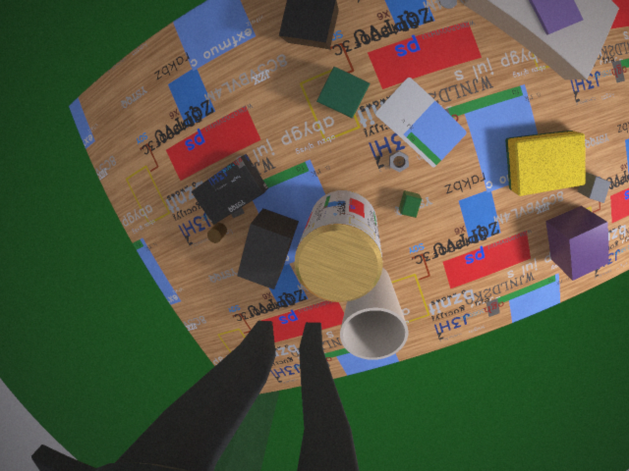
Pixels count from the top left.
| camera proximity the cup at (374,325) vs the can at (340,248) | The can. |
| Euclidean distance the card at (421,122) to the cube at (343,91) | 9.2 centimetres. |
| lens-to-card at (421,122) distance | 32.4 centimetres. |
| the cube at (343,91) range from camera | 29.0 centimetres. |
| point (120,227) depth | 141.8 centimetres. |
